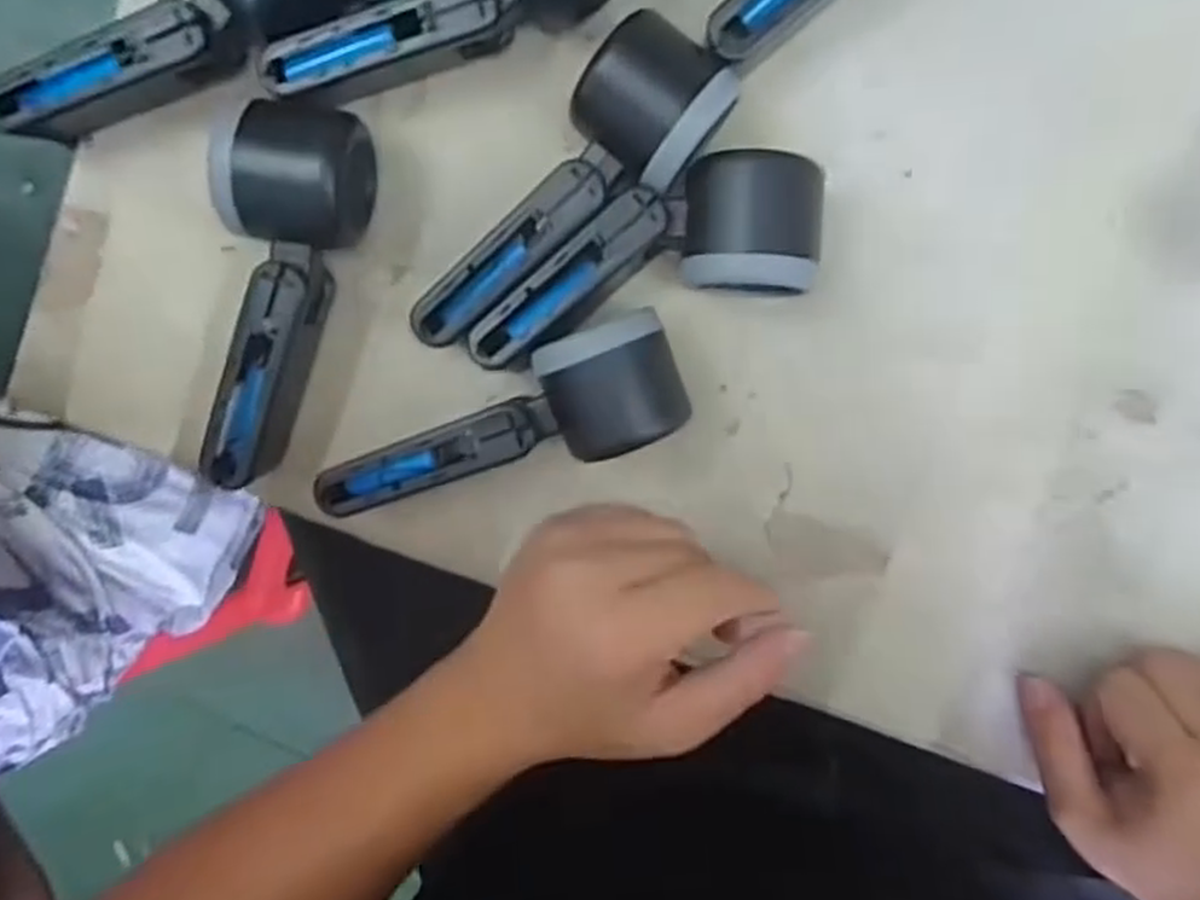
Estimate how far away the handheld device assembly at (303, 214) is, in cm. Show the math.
Edge pixels: (261, 98), (249, 485)
Real size ≈ 17.0 cm
Size in pixels = √((261 - 249)² + (485 - 98)²) = 387 px
Focal length ≈ 900 px
Depth = focal length · real size / size in pixels = 900 · 17.0 / 387 = 39.5 cm
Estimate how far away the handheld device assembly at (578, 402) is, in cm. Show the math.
Edge pixels: (318, 508), (675, 359)
Real size ≈ 17.4 cm
Size in pixels = √((675 - 318)² + (508 - 359)²) = 387 px
Depth = focal length · real size / size in pixels = 900 · 17.4 / 387 = 40.5 cm
